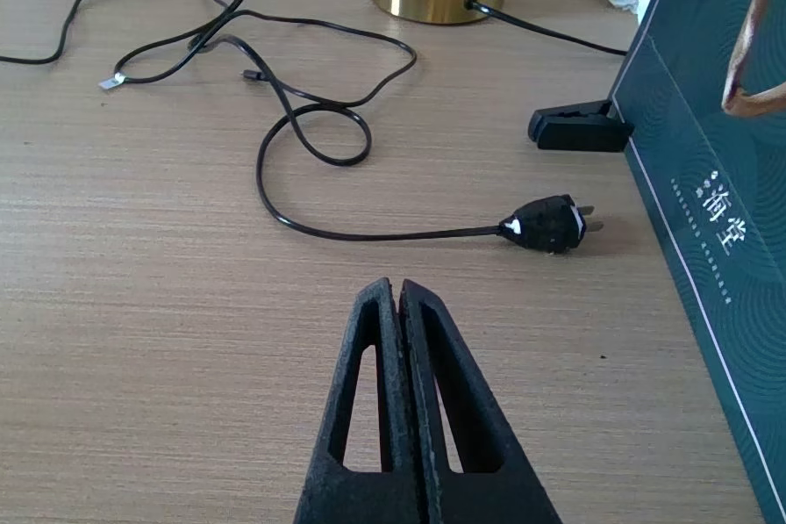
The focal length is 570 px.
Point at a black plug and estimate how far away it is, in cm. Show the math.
Position in the image: (546, 226)
Edge pixels: (539, 200), (561, 252)
Size in pixels = √((561 - 539)² + (252 - 200)²) = 56 px
Actual size ≈ 3.4 cm
Depth = focal length · actual size / size in pixels = 570 · 3.4 / 56 = 34.6 cm
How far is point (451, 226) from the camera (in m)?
0.360
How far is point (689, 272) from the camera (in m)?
0.325
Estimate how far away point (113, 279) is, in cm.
32.3
